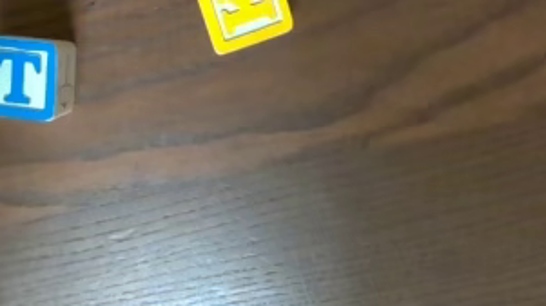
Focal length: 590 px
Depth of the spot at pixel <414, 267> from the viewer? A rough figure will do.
28cm, roughly.
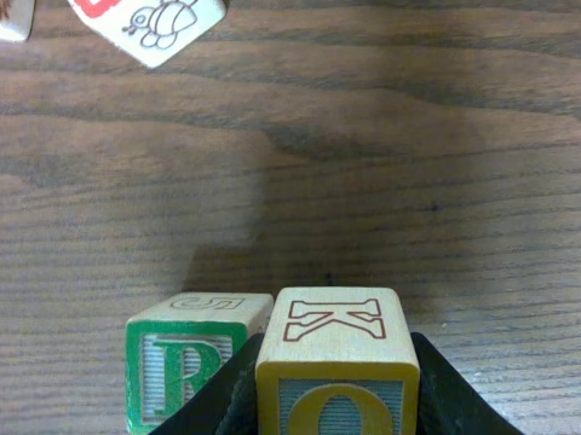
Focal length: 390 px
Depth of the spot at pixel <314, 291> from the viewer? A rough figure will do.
10cm, roughly.
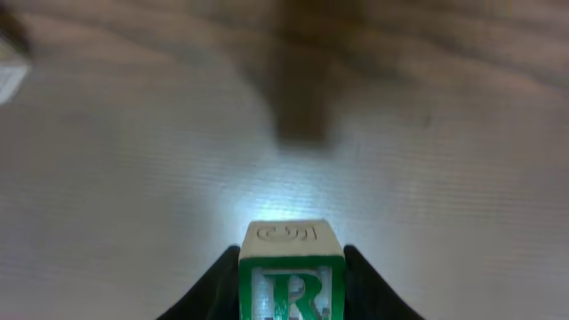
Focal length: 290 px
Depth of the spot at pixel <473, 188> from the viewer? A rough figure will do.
15cm, roughly.
